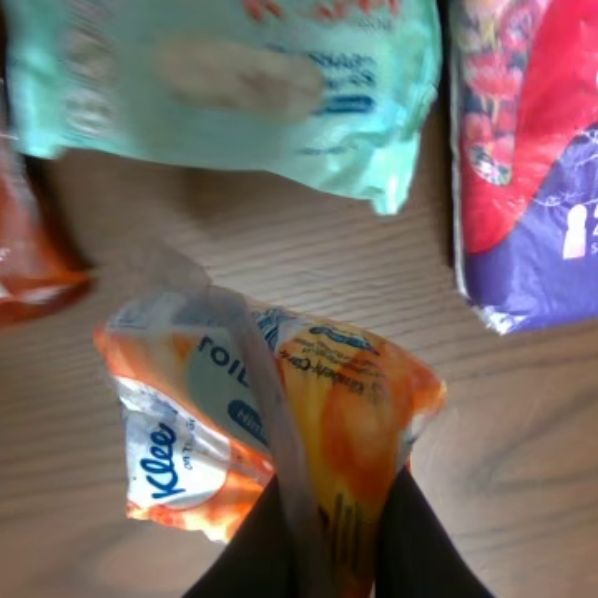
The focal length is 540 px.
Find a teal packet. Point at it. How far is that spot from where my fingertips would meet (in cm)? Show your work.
Where the fingertips would meet: at (330, 491), depth ≈ 9.5 cm
Teal packet: at (283, 85), depth ≈ 14.0 cm
Forward = object depth - fingertip depth = 14.0 - 9.5 = 4.5 cm
Right of the fingertips ≈ -1.3 cm
Down from the fingertips ≈ -9.0 cm
Straight-line distance = √(forward² + right² + down²) = √(4.5² + (-1.3)² + (-9.0)²) = 10.1 cm
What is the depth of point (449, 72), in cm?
17.2
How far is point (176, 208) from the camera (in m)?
0.19
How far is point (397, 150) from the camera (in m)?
0.16
